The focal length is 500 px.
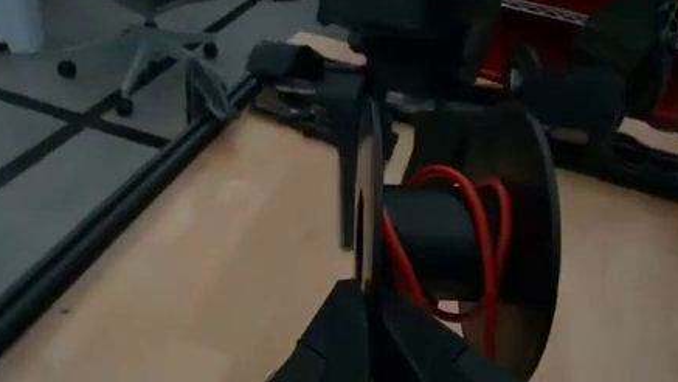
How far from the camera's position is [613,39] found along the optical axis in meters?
0.469

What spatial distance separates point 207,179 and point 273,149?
0.269ft

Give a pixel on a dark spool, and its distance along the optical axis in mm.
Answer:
(432,233), 129 mm

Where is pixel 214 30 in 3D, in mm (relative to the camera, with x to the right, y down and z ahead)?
(-637, -818, 2596)

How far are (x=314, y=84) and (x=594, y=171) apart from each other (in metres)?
0.396

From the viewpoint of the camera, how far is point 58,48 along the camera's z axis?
7.259ft

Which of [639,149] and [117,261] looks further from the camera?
[639,149]

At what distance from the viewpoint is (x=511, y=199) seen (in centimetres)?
13.1

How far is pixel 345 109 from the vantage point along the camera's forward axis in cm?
25.0

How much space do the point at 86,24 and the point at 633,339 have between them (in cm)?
269.2

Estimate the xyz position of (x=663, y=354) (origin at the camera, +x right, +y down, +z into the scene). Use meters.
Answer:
(0.240, 0.122, 0.368)

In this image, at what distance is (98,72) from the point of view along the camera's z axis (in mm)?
2108

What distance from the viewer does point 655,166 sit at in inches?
21.49

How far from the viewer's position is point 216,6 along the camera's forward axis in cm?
285.3

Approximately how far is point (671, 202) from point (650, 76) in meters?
0.144

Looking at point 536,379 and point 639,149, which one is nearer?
point 536,379

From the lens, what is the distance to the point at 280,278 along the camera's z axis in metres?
0.369

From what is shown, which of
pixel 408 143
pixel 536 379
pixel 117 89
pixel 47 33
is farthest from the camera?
pixel 47 33
